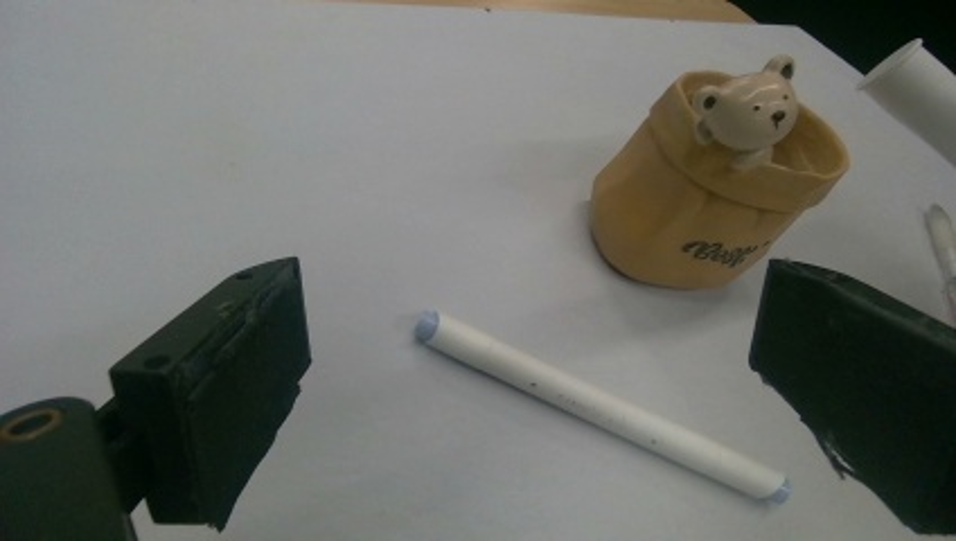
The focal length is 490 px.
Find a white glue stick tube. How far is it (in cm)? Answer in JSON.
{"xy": [918, 93], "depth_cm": 20.5}
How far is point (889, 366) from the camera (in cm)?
6.8
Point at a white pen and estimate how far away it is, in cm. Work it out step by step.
Pixel: (598, 404)
Opposite edges: (417, 322), (785, 495)
Span in the image = √((785 - 417)² + (495 - 322)²) = 407 px
Actual span ≈ 14.7 cm
Depth = focal length · actual span / span in the image = 490 · 14.7 / 407 = 17.7 cm
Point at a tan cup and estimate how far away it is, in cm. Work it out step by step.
Pixel: (709, 197)
Opposite edges: (615, 268), (794, 96)
Span in the image = √((794 - 615)² + (268 - 96)²) = 248 px
Actual span ≈ 9.6 cm
Depth = focal length · actual span / span in the image = 490 · 9.6 / 248 = 19.0 cm
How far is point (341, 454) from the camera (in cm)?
15.3
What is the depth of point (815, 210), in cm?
31.5
